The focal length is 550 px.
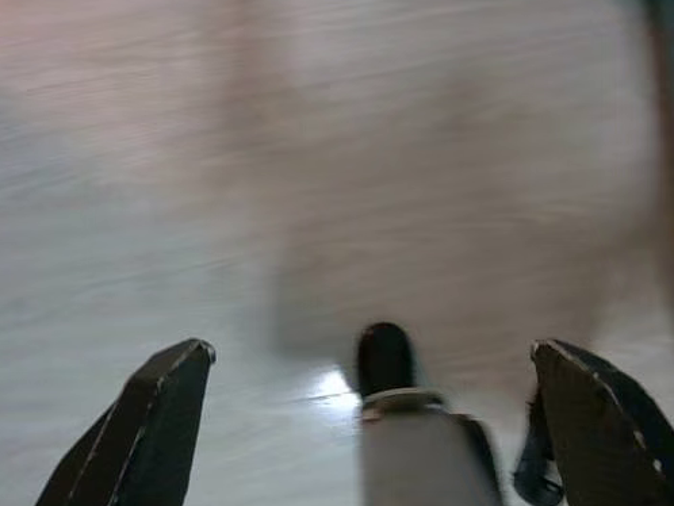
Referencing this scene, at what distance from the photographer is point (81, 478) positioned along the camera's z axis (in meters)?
0.068

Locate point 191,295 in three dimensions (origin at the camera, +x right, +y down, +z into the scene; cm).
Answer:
(-17.1, 5.0, 64.0)

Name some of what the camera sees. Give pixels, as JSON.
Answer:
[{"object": "pale wooden floor", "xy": [169, 153]}]

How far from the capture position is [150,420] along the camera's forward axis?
0.078 m

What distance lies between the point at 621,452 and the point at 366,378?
1.663 feet

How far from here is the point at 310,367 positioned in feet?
2.037

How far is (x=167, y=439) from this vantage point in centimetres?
8.2

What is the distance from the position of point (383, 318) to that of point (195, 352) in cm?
53.8

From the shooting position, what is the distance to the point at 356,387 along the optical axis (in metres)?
0.614

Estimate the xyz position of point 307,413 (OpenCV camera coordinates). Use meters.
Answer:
(-0.033, 0.181, 0.613)

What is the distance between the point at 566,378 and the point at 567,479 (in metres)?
0.024

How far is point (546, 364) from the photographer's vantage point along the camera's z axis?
10.7cm

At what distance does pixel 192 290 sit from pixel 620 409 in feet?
1.974

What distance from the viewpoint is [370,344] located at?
59.7 cm

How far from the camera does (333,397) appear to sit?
61.6cm
